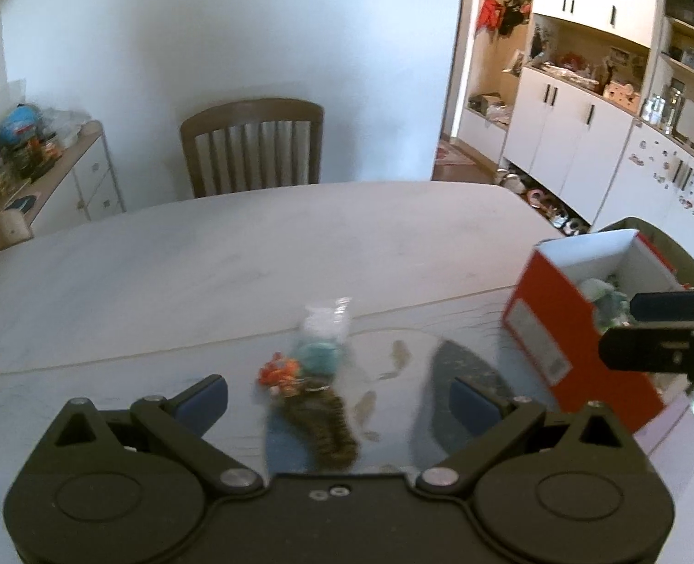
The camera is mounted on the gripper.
> Would you say the spot at pixel 467,389 sits under 0.05 meters away from the camera?
no
> Would you say the spot at pixel 244,287 sits under 0.7 meters away from the camera?
yes
> Would you say the spot at pixel 331,336 sits under 0.1 meters away from the camera?
no
> Would you say the spot at pixel 555,295 sits under 0.5 meters away from the camera?
yes
> Would you say the spot at pixel 500,230 sits under 0.3 meters away from the camera?
no
> Would you say the spot at pixel 343,346 sits under 0.6 meters away from the camera?
yes
> How much distance separates the camera from the spot at pixel 261,177? Reply in plain English.
The spot at pixel 261,177 has a depth from the camera of 1.018 meters.
> how far the spot at pixel 555,295 from the spot at pixel 331,336
Reply in plain English.
The direct distance between the spot at pixel 555,295 and the spot at pixel 331,336 works out to 0.218 meters.
